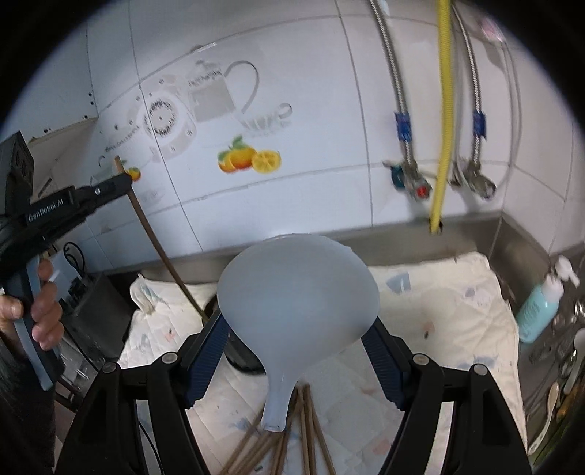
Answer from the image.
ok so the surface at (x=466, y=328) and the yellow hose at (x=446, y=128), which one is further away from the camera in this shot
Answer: surface at (x=466, y=328)
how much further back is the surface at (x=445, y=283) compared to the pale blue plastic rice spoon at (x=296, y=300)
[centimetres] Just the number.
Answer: 24.8
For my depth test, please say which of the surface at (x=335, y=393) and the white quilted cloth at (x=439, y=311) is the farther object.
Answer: white quilted cloth at (x=439, y=311)
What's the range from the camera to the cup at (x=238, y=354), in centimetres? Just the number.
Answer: 28.4
